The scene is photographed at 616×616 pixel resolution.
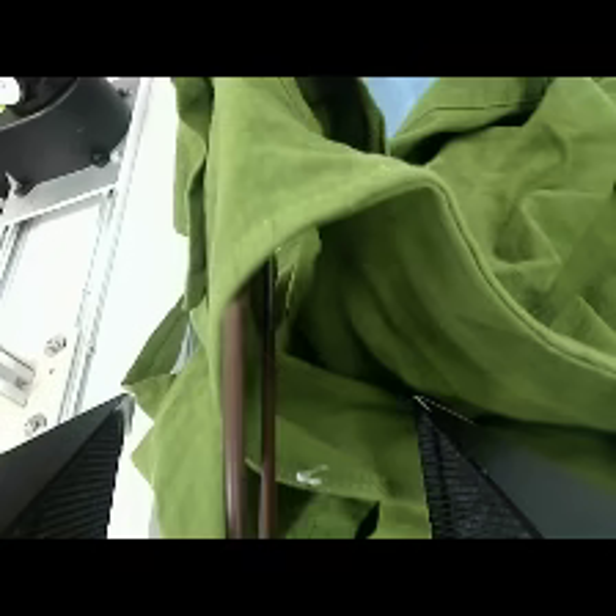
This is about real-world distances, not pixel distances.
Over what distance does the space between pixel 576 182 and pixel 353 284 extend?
0.169m

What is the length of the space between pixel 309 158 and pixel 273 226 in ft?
0.101

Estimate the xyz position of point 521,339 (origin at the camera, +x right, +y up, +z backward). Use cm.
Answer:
(7.8, 0.1, -19.4)

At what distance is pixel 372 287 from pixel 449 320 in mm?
31

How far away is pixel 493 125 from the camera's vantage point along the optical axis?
1.239 feet

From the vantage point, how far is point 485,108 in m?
0.377

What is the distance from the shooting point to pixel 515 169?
1.130 feet

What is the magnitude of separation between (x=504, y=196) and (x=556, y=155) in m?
0.037

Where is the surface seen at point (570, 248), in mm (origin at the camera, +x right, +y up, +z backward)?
(145, 44, -302)

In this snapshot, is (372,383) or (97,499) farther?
(372,383)

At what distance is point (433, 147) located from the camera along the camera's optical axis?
1.267ft

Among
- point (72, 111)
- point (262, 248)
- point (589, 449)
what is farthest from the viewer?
point (72, 111)

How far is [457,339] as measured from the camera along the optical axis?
0.210m

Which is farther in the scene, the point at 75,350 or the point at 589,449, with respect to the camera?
the point at 75,350

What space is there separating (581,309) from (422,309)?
0.411 ft

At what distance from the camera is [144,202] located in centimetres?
60.0

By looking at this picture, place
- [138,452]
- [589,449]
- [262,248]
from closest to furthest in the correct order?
[262,248] < [589,449] < [138,452]

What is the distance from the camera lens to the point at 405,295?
209 millimetres

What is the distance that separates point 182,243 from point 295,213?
1.316 feet

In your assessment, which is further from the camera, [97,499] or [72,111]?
[72,111]

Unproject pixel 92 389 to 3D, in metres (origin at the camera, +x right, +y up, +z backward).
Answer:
(-0.138, -0.038, -0.499)

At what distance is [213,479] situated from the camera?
0.357m

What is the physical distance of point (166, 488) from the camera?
1.223ft
